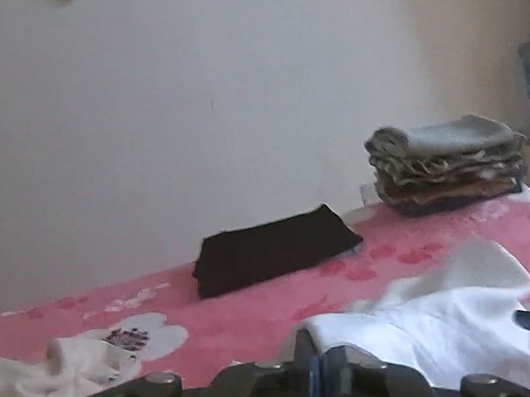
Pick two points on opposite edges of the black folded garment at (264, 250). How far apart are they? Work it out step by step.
Physical size ≈ 30.6 cm
Endpoints: (193, 273), (346, 225)
Size in the image = √((346 - 193)² + (273 - 225)²) = 160 px
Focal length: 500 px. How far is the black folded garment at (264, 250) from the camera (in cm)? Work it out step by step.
Depth = focal length × physical size / size in the image = 500 × 30.6 / 160 = 95.6 cm
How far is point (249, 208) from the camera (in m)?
1.888
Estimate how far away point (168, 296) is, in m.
0.893
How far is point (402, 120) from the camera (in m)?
1.866
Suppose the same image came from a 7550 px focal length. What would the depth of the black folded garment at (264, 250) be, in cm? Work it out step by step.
Depth = focal length × physical size / size in the image = 7550 × 30.6 / 160 = 1443.9 cm
